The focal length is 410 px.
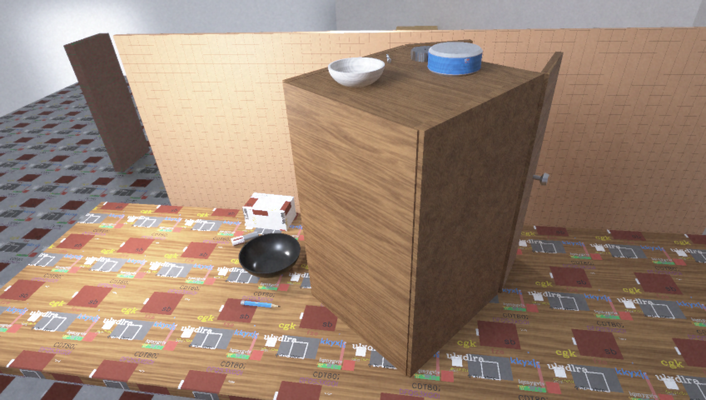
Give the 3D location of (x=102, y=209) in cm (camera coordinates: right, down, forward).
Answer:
(-77.1, 2.9, 127.0)

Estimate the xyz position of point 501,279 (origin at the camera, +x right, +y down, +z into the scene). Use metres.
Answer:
(0.322, 0.172, 0.893)

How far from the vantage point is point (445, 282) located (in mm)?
699

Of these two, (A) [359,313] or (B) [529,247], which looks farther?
(B) [529,247]

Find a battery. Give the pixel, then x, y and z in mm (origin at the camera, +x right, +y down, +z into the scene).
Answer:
(244,238), at (-288, 102, 1091)

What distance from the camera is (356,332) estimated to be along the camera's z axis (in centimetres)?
84.1

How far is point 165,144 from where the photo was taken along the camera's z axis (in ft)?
5.050

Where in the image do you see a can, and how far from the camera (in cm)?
(454, 58), 63.1 cm

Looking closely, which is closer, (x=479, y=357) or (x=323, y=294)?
(x=479, y=357)

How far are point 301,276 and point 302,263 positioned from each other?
0.044 meters

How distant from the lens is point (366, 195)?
24.38 inches

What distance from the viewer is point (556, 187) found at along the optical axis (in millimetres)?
1395

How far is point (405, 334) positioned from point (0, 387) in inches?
81.67

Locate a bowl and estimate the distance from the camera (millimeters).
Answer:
(356, 67), 663 millimeters

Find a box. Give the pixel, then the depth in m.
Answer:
(270, 212), 1.114 m

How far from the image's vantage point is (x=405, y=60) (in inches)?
29.11

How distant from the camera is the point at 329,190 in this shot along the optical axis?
2.279 ft

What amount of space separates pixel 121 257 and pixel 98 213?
10.37 inches

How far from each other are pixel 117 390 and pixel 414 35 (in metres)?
1.860

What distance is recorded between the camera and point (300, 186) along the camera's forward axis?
0.767 metres

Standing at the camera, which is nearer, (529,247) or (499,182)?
(499,182)
